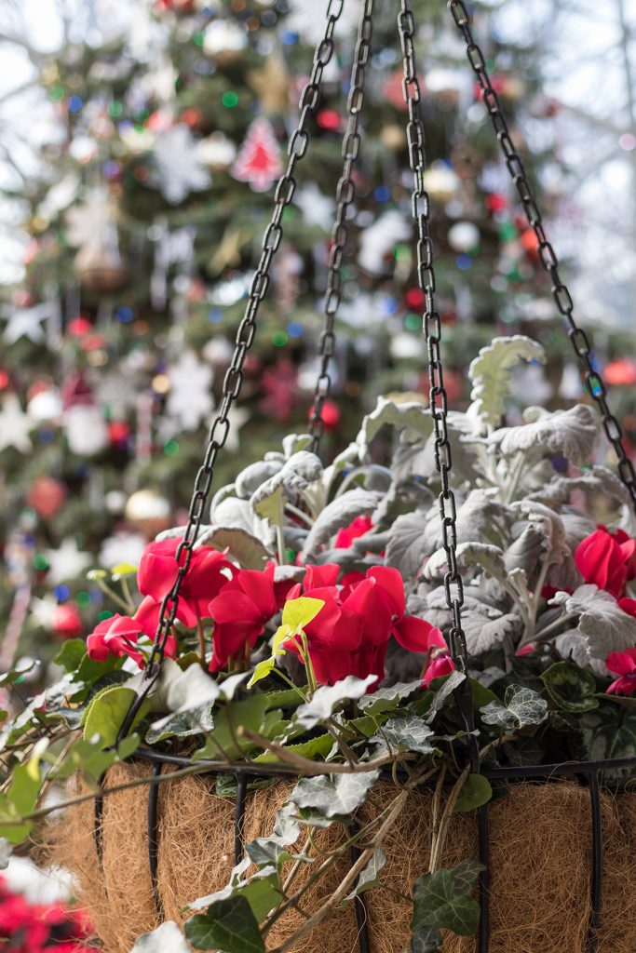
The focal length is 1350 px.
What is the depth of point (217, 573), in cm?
63.6
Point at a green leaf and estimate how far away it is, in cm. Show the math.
Position in the image: (499, 373)
Endpoints: (474, 413), (521, 334)
Size in pixels = √((521 − 474)² + (413 − 334)²) = 92 px
Real size ≈ 5.1 cm
Depth = focal length × real size / size in pixels = 1350 × 5.1 / 92 = 74.8 cm
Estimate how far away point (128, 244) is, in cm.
222.9
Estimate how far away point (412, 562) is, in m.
0.674
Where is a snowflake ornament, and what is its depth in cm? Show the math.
Position in the image: (190, 392)
Endpoints: (188, 429), (191, 351)
Size in pixels = √((191 − 188)² + (429 − 351)²) = 78 px
Real size ≈ 11.7 cm
Depth = focal length × real size / size in pixels = 1350 × 11.7 / 78 = 202.5 cm
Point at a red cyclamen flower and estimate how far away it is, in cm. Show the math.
Position in the image: (243, 611)
Endpoints: (209, 670), (273, 562)
Size in pixels = √((273 − 209)² + (670 − 562)²) = 126 px
Real size ≈ 5.8 cm
Depth = focal length × real size / size in pixels = 1350 × 5.8 / 126 = 62.1 cm
